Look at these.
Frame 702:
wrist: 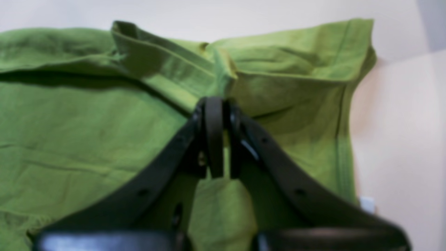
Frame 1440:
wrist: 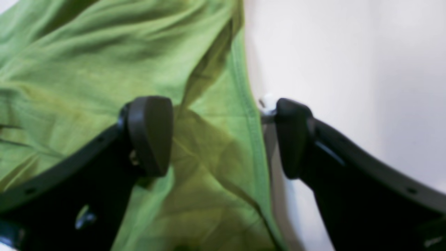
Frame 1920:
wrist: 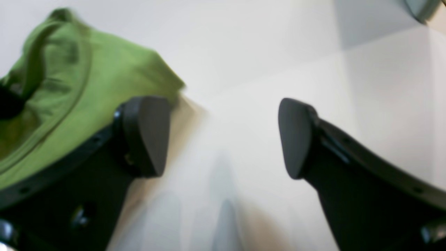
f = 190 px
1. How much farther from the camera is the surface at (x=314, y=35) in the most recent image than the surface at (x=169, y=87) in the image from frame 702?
91 millimetres.
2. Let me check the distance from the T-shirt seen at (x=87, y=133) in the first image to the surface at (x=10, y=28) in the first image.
176 millimetres.
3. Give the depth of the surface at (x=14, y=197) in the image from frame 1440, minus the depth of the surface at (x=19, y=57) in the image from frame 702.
-129 millimetres.
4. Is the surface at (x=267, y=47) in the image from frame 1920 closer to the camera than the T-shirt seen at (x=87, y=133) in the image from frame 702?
Nope.
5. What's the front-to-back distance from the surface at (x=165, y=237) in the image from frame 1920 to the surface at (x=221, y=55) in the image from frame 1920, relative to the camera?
82 millimetres.
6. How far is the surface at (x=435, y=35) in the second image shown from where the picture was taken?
111 millimetres.
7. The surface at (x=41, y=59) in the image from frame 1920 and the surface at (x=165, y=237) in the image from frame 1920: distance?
200 millimetres.
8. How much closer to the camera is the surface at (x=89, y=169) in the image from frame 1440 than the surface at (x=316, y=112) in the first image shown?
97 millimetres.
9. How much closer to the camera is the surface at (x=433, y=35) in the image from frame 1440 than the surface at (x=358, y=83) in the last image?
108 millimetres.
